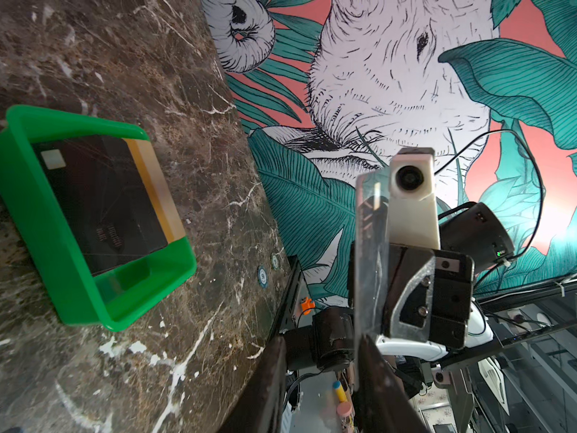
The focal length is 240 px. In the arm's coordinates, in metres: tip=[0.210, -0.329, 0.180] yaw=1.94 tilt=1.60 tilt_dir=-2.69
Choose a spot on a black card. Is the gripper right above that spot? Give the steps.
Black card: pixel (103, 201)
Going straight down, the gripper lands: left of the image
Gap right in the image ≈ -0.071 m (measured in the arm's xy plane; from this camera angle, the point appears right of the landing spot)
Gap up in the image ≈ 0.092 m
Image right, in the arm's axes = (cos(yaw), sin(yaw)) = (cos(1.94), sin(1.94)) = (-0.361, 0.933)
Image up, in the arm's axes = (-sin(yaw), cos(yaw)) = (-0.933, -0.361)
Move = gap right × image right + gap up × image up = -0.071 × (-0.361, 0.933) + 0.092 × (-0.933, -0.361) = (-0.060, -0.099) m
Target = tip + move = (0.210, -0.329) + (-0.060, -0.099) = (0.150, -0.428) m
Length of the move = √((-0.060)² + (-0.099)²) = 0.116 m
Lined up (within 0.02 m)? 0.116 ≥ 0.02, so no
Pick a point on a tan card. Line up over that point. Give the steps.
Tan card: pixel (160, 198)
Going straight down, the gripper lands: left of the image
Gap right in the image ≈ -0.056 m (measured in the arm's xy plane; from this camera angle, the point appears right of the landing spot)
Gap up in the image ≈ 0.131 m
Image right, in the arm's axes = (cos(yaw), sin(yaw)) = (cos(1.94), sin(1.94)) = (-0.361, 0.933)
Image up, in the arm's axes = (-sin(yaw), cos(yaw)) = (-0.933, -0.361)
Move = gap right × image right + gap up × image up = -0.056 × (-0.361, 0.933) + 0.131 × (-0.933, -0.361) = (-0.102, -0.100) m
Target = tip + move = (0.210, -0.329) + (-0.102, -0.100) = (0.108, -0.429) m
Length of the move = √((-0.102)² + (-0.100)²) = 0.143 m
Already lined up (within 0.02 m)? 0.143 ≥ 0.02, so no
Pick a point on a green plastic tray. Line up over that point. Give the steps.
Green plastic tray: pixel (36, 209)
Going straight down, the gripper lands: left of the image
Gap right in the image ≈ -0.082 m (measured in the arm's xy plane; from this camera angle, the point appears right of the landing spot)
Gap up in the image ≈ 0.061 m
Image right, in the arm's axes = (cos(yaw), sin(yaw)) = (cos(1.94), sin(1.94)) = (-0.361, 0.933)
Image up, in the arm's axes = (-sin(yaw), cos(yaw)) = (-0.933, -0.361)
Move = gap right × image right + gap up × image up = -0.082 × (-0.361, 0.933) + 0.061 × (-0.933, -0.361) = (-0.027, -0.099) m
Target = tip + move = (0.210, -0.329) + (-0.027, -0.099) = (0.183, -0.428) m
Length of the move = √((-0.027)² + (-0.099)²) = 0.103 m
Already lined up (within 0.02 m)? 0.103 ≥ 0.02, so no
